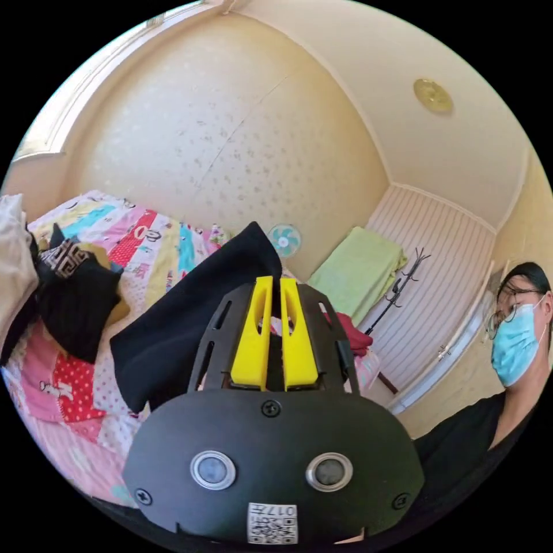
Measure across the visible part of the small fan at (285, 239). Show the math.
True size ≈ 39.2 cm
Edges: (277, 224), (294, 253)
Size in pixels = √((294 − 277)² + (253 − 224)²) = 34 px
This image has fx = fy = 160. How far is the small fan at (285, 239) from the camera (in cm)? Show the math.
Depth = focal length × true size ÷ size in pixels = 160 × 39.2 ÷ 34 = 184.5 cm
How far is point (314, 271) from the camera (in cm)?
289.0
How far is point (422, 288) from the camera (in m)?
2.12
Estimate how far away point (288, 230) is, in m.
1.84
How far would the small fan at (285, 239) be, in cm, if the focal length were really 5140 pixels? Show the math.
Depth = focal length × true size ÷ size in pixels = 5140 × 39.2 ÷ 34 = 5926.1 cm
